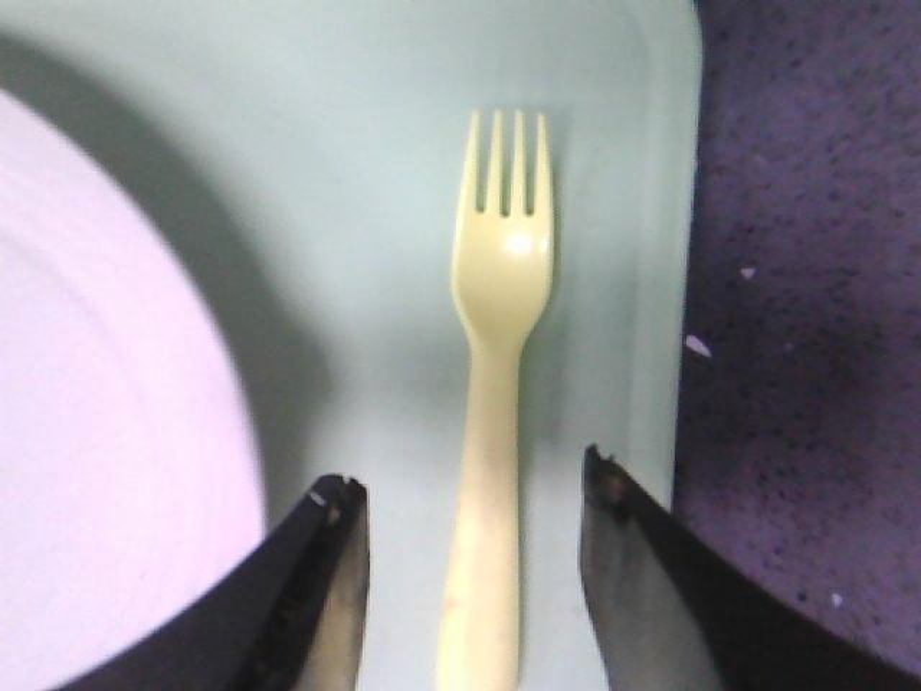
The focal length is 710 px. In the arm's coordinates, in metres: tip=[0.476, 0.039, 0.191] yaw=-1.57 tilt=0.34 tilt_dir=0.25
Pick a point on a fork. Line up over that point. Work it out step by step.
Fork: at (504, 241)
Where the gripper would land: (495, 441)
Offset right in the picture ~ 0.004 m
Offset up in the picture ~ 0.053 m
Picture right, in the arm's axes = (cos(yaw), sin(yaw)) = (cos(-1.57), sin(-1.57)) = (0.001, -1.000)
Picture up, in the arm's axes = (-sin(yaw), cos(yaw)) = (1.000, 0.001)
Move = offset right * picture right + offset up * picture up = 0.004 * (0.001, -1.000) + 0.053 * (1.000, 0.001) = (0.053, -0.004) m
Target = tip + move = (0.476, 0.039) + (0.053, -0.004) = (0.529, 0.035) m
Distance to move = sqrt(0.053**2 + (-0.004)**2) = 0.053 m
Lined up already (within 0.02 m)? 0.053 >= 0.02, so no
